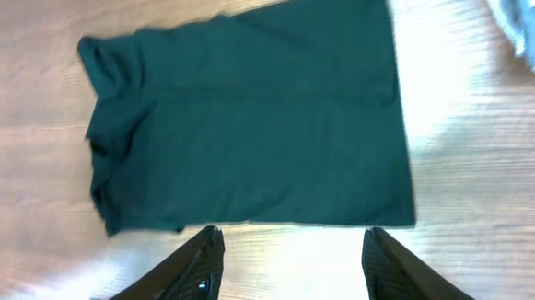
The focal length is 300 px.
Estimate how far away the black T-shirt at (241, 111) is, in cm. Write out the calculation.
True size ≈ 33.0 cm
Edge pixels: (229, 16), (255, 220)
Size in pixels = √((255 − 229)² + (220 − 16)²) = 206 px
Distance from the camera = focal length × true size ÷ size in pixels = 300 × 33.0 ÷ 206 = 48.1 cm
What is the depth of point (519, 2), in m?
0.288
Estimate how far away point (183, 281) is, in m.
0.065
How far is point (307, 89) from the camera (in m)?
0.439
